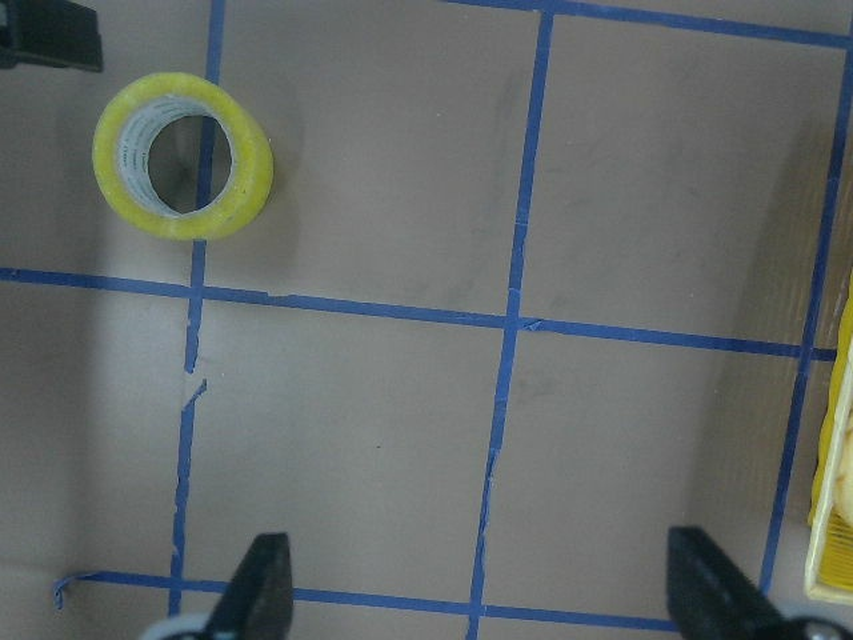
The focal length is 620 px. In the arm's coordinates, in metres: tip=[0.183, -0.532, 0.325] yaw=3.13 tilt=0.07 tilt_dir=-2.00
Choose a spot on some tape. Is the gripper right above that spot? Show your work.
Tape: at (161, 99)
Where the gripper would land: (436, 378)
Offset right in the image: about -0.185 m
Offset up in the image: about 0.203 m
Image right, in the arm's axes = (cos(yaw), sin(yaw)) = (cos(3.13), sin(3.13)) = (-1.000, 0.012)
Image up, in the arm's axes = (-sin(yaw), cos(yaw)) = (-0.012, -1.000)
Move = offset right * image right + offset up * image up = -0.185 * (-1.000, 0.012) + 0.203 * (-0.012, -1.000) = (0.183, -0.205) m
New position = tip + move = (0.183, -0.532) + (0.183, -0.205) = (0.366, -0.737) m
Length of the move = sqrt(0.183^2 + (-0.205)^2) = 0.275 m
Lined up (within 0.02 m)? 0.275 >= 0.02, so no
